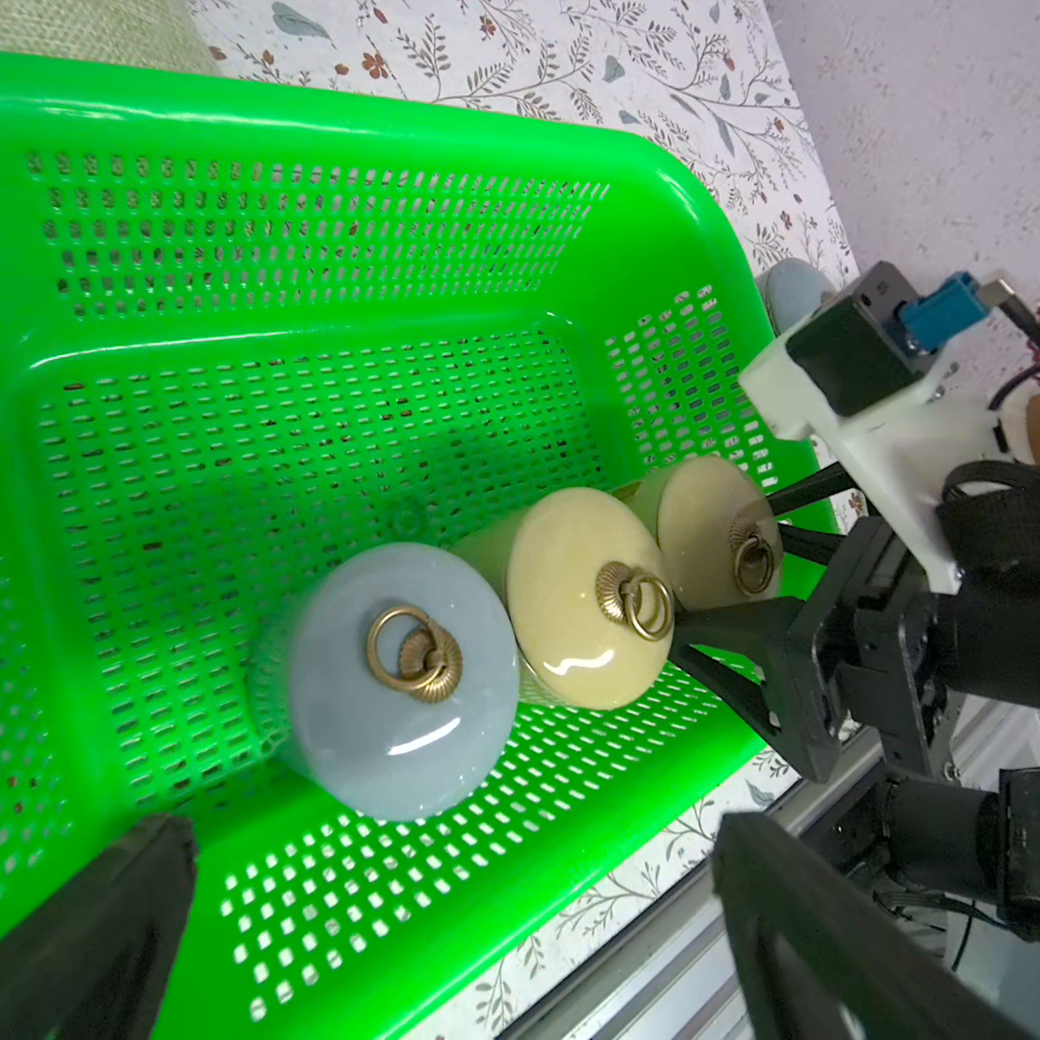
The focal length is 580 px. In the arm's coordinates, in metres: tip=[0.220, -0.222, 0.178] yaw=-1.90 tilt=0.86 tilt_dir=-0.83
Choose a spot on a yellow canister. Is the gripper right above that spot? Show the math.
Yellow canister: pixel (576, 613)
Spot straight below the gripper: (342, 777)
Error right in the image ≈ 0.081 m
Error up in the image ≈ 0.046 m
Image right, in the arm's axes = (cos(yaw), sin(yaw)) = (cos(-1.90), sin(-1.90)) = (-0.323, -0.946)
Image up, in the arm's axes = (-sin(yaw), cos(yaw)) = (0.946, -0.323)
Move = error right · image right + error up · image up = 0.081 · (-0.323, -0.946) + 0.046 · (0.946, -0.323) = (0.017, -0.091) m
Goal = tip + move = (0.220, -0.222) + (0.017, -0.091) = (0.237, -0.313) m
Distance to move = √(0.017² + (-0.091)²) = 0.093 m
Lined up (within 0.02 m)? 0.093 ≥ 0.02, so no
